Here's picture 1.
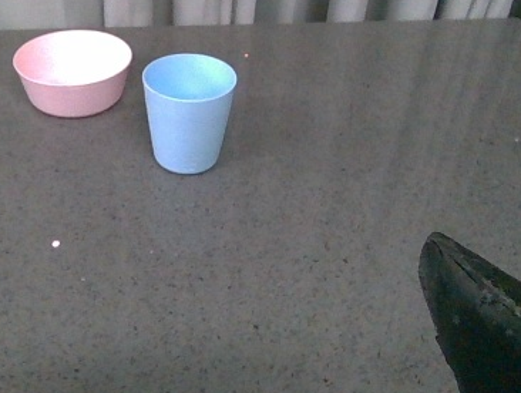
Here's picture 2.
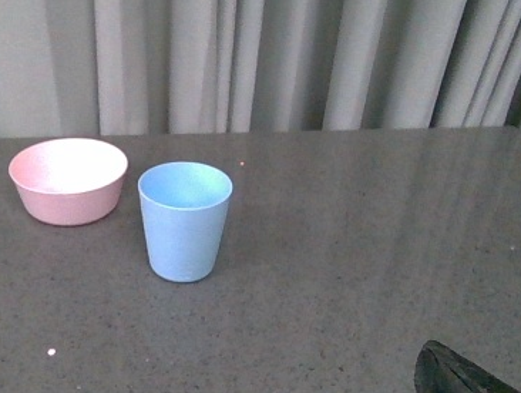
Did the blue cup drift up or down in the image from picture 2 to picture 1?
up
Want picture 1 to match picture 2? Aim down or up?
up
